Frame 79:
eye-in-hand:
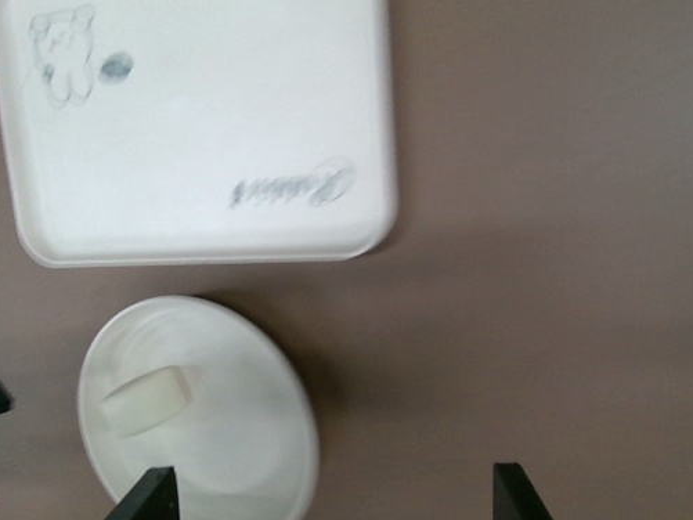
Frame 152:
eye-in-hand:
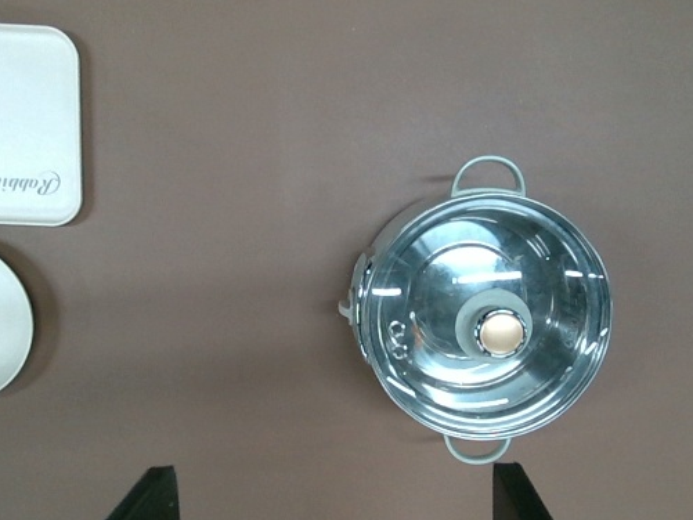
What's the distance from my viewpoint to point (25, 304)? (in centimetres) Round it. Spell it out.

Sixty-three centimetres

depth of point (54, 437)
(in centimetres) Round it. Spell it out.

Sixty-six centimetres

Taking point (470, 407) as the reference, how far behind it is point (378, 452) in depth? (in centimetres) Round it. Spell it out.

Twelve centimetres

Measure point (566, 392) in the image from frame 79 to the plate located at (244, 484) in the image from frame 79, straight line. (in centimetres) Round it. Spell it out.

Twenty-three centimetres

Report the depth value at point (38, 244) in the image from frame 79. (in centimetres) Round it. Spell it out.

Forty-two centimetres

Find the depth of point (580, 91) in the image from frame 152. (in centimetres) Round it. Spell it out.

Sixty-one centimetres

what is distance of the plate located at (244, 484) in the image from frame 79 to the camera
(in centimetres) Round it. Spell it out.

Thirty-eight centimetres

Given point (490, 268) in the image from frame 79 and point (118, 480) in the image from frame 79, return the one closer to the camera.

Point (490, 268) in the image from frame 79

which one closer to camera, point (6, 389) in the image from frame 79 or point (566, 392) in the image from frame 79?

Point (566, 392) in the image from frame 79

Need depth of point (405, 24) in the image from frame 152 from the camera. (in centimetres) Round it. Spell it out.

Sixty-one centimetres

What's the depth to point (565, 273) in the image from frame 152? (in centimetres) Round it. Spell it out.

Fifty-four centimetres

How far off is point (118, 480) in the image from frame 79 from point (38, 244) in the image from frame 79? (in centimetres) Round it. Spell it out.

Nineteen centimetres

